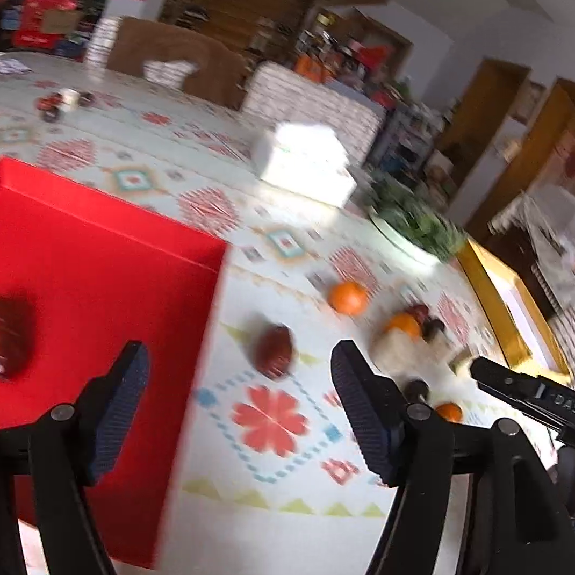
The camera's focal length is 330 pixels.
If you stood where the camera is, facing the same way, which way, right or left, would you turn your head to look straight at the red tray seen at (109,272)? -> left
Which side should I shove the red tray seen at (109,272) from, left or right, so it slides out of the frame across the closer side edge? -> right
